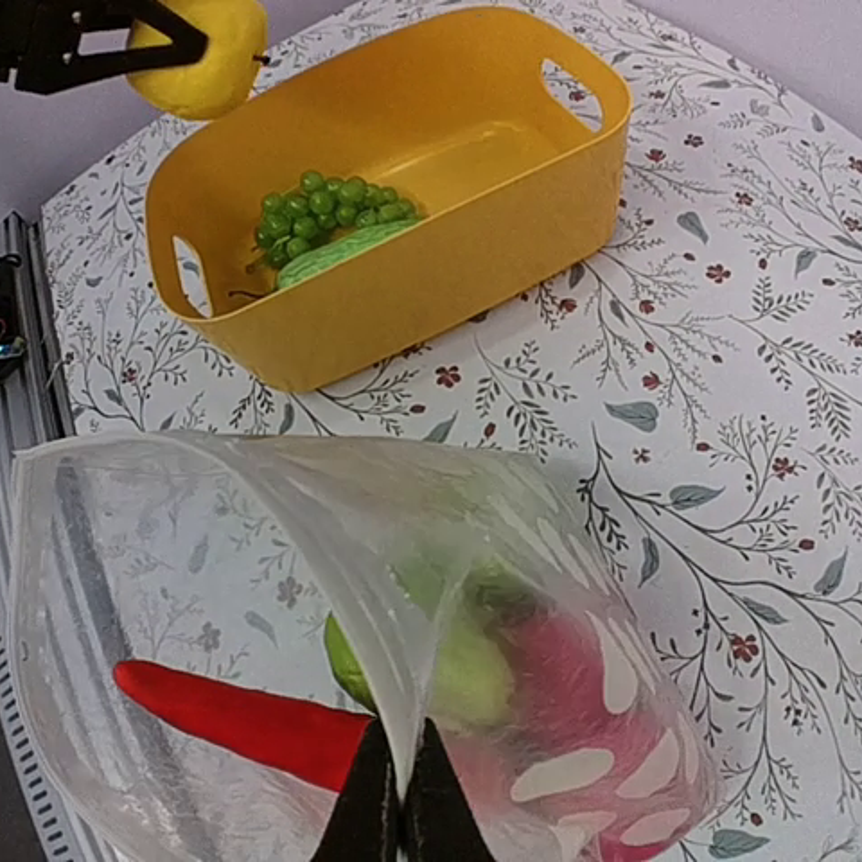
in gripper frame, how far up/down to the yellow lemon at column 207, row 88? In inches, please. Up 5 in
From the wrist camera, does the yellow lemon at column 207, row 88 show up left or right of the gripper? Left
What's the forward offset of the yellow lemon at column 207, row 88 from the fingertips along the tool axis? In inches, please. Approximately 9 in
